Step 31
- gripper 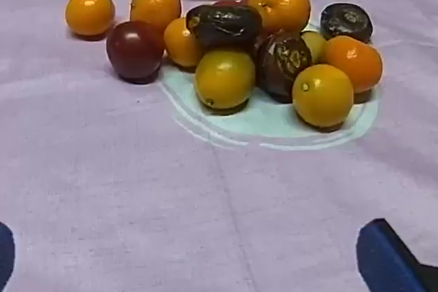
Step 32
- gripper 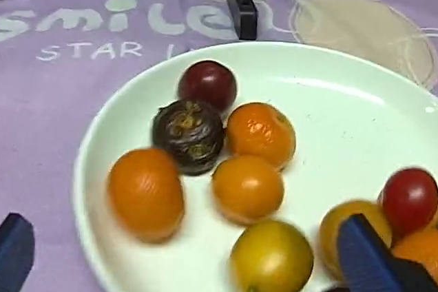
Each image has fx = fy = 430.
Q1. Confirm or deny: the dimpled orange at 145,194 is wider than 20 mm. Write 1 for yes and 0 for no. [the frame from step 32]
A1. 1

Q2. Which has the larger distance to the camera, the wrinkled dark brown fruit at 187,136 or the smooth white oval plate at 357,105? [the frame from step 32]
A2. Ranking the wrinkled dark brown fruit at 187,136 and the smooth white oval plate at 357,105 by depth, the farther comes out as the smooth white oval plate.

